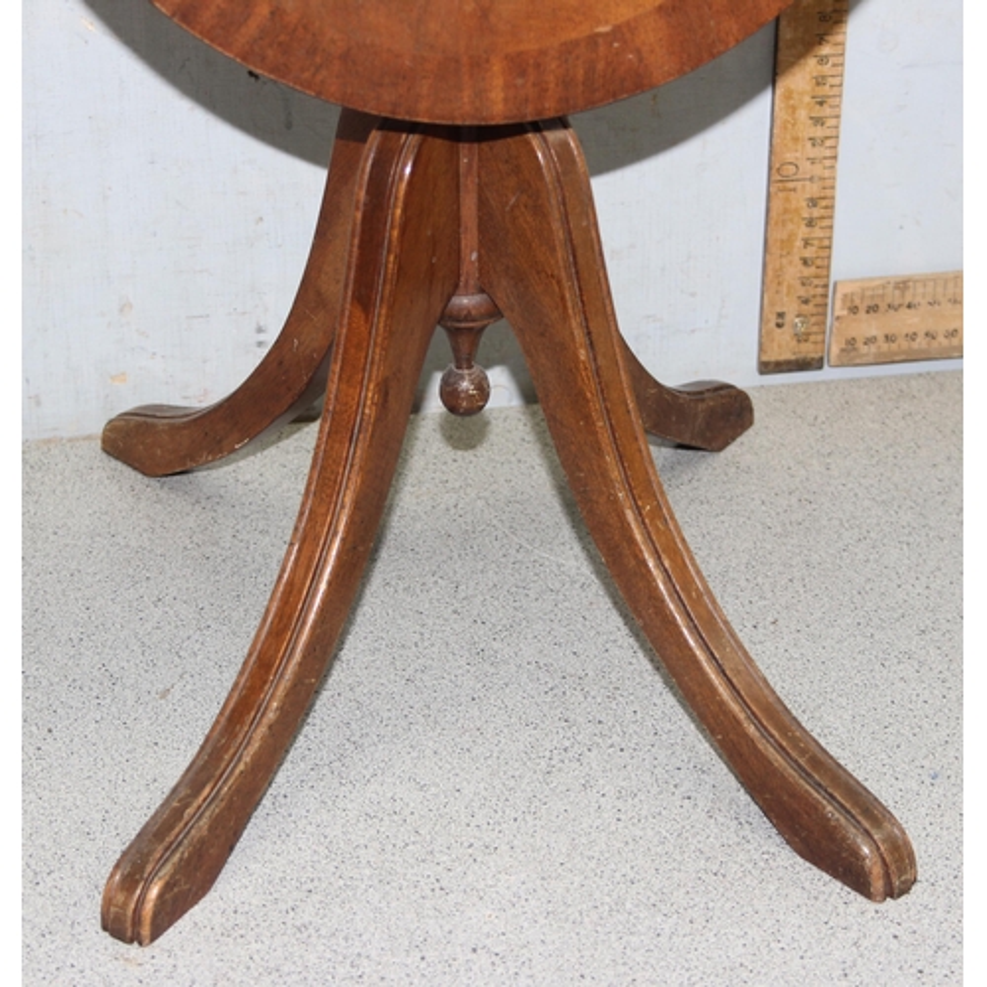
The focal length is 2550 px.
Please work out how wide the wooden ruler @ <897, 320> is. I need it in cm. I'd say 4.6 centimetres.
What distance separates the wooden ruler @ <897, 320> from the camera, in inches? It's roughly 56.1 inches from the lens.
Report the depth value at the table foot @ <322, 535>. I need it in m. It's roughly 1.036 metres from the lens.
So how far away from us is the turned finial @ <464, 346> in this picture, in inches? 42.6 inches, roughly.
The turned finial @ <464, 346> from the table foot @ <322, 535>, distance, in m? ~0.108 metres
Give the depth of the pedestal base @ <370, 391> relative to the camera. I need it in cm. The pedestal base @ <370, 391> sits about 102.9 centimetres away.
